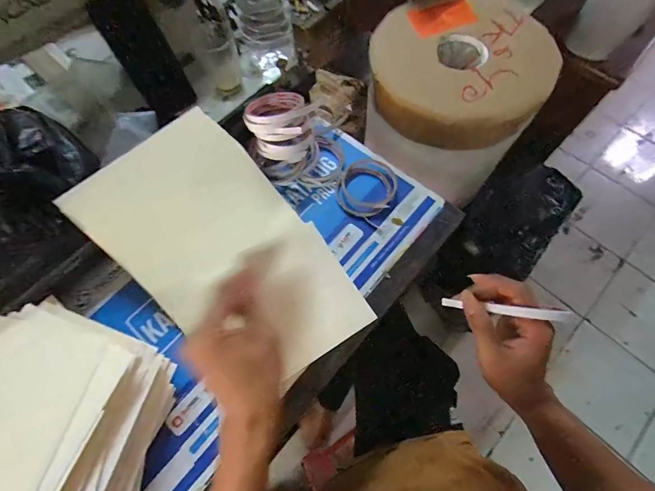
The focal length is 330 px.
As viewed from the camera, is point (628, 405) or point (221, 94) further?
point (628, 405)

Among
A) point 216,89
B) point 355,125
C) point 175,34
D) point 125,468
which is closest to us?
point 125,468

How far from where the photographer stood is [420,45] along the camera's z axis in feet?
1.787

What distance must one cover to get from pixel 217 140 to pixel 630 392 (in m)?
1.595

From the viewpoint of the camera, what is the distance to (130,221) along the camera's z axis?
0.411 metres

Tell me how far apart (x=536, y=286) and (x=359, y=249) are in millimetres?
1114

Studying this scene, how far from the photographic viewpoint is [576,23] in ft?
2.124

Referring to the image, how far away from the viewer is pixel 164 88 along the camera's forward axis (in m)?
0.554

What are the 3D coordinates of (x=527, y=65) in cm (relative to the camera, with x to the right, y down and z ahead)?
(29.9, -27.0, 49.7)

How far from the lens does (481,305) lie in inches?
12.88

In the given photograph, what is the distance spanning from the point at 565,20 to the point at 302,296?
78.1 centimetres

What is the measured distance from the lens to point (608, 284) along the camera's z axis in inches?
49.08

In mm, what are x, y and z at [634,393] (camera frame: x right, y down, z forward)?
(1102, 533, 1190)

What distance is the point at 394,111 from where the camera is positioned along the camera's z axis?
545 millimetres

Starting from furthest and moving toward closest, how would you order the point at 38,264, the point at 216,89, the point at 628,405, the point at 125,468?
the point at 628,405
the point at 216,89
the point at 38,264
the point at 125,468

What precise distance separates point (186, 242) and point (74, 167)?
18.3cm

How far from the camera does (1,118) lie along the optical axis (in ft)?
1.268

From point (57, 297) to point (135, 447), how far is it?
0.213m

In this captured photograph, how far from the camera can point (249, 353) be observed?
10.14 inches

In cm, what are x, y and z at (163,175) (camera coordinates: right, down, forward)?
(-21.1, -9.0, 42.7)

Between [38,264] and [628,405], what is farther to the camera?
[628,405]

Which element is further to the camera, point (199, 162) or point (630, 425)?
point (630, 425)

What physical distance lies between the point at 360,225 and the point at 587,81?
0.545 m
